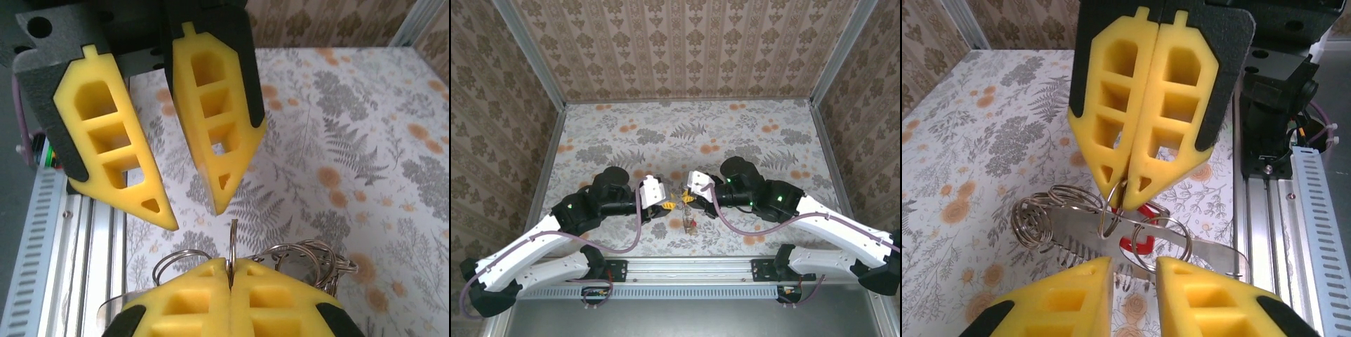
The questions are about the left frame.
<question>More than 90 cm between the camera and pixel (411, 254)? Answer yes or no.</question>
<answer>no</answer>
<question>How far does the camera sit from pixel (48, 38)? Reply in plain English.</question>
<answer>The image puts pixel (48, 38) at a depth of 7.8 cm.</answer>
<question>how far is pixel (70, 270) from pixel (48, 38) in real life
Reply in plain English.</question>
<answer>The Euclidean distance from pixel (48, 38) to pixel (70, 270) measures 33.8 cm.</answer>
<question>I need to know which of pixel (262, 237) and pixel (239, 33) is farther from the camera. Reply in plain English.</question>
<answer>Of pixel (262, 237) and pixel (239, 33), the one sitting further away is pixel (262, 237).</answer>
<question>In three-dimensional space, how far apart are pixel (251, 178) and pixel (239, 33)? Reply in plain English.</question>
<answer>Measured in 3D, the distance from pixel (251, 178) to pixel (239, 33) is 35.3 cm.</answer>
